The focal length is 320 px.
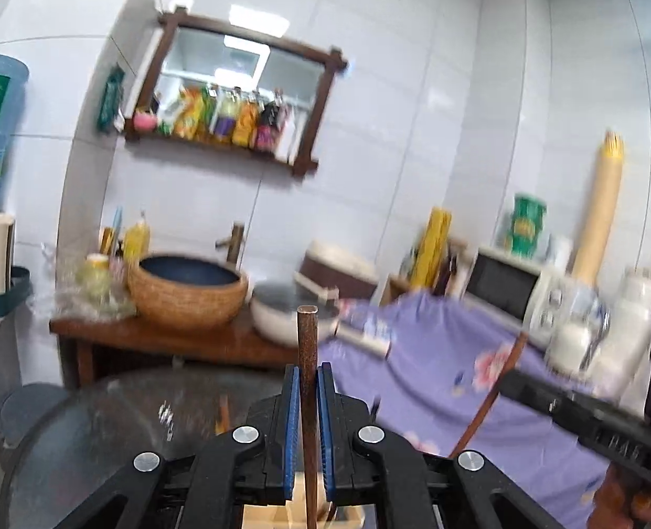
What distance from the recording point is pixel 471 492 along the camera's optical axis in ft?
0.171

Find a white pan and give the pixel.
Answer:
(290, 315)

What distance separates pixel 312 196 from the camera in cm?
129.8

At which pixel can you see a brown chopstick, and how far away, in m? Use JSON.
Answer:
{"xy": [307, 357], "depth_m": 0.116}

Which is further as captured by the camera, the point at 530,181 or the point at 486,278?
the point at 530,181

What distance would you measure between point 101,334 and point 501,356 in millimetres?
1166

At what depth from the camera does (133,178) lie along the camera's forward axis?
101.9 cm

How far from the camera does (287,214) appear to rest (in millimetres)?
1279

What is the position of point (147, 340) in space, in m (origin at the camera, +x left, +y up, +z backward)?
(0.467, -0.193, -0.738)

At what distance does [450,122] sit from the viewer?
143.8 centimetres

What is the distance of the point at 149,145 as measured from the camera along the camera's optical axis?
101.2 cm

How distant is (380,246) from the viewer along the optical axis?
146.9 centimetres

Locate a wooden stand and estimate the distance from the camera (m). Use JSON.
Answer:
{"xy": [164, 336], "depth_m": 0.784}

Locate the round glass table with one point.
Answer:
[101, 430]

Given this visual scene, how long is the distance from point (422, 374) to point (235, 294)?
2.032 ft

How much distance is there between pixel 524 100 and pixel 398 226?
0.885m

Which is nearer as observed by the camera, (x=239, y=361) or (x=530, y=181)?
(x=239, y=361)

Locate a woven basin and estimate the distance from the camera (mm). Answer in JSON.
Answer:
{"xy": [188, 288], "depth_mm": 783}

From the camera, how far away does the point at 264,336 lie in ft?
3.183

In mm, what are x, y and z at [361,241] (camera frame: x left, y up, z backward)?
(-159, 104, -1427)

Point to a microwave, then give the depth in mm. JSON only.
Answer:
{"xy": [505, 283], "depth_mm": 1037}

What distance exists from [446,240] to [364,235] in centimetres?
36.9

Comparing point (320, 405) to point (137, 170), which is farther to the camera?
point (137, 170)
